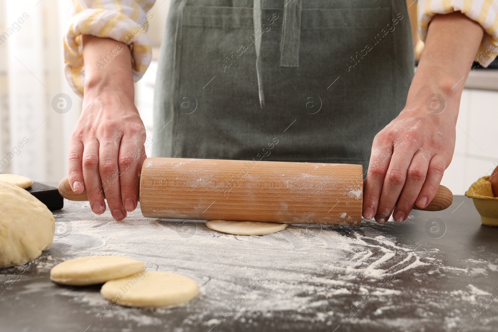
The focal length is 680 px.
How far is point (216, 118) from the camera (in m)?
1.00
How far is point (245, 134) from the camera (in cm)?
99.3
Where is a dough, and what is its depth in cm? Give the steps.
Position in the image: (151, 290)
Edges: (100, 291), (198, 288)
Size in the image = sqrt((198 - 100)^2 + (291 - 288)^2) = 98 px
True size ≈ 8.8 cm
Distance = focal length * true size / size in the image = 680 * 8.8 / 98 = 61.1 cm
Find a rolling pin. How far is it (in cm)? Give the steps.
Position in the image: (253, 190)
Edges: (58, 184), (450, 196)
Size in the image = sqrt((450 - 58)^2 + (196 - 184)^2) = 392 px
True size ≈ 45.6 cm
Distance = focal length * true size / size in the image = 680 * 45.6 / 392 = 79.1 cm
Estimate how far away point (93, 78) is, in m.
0.89
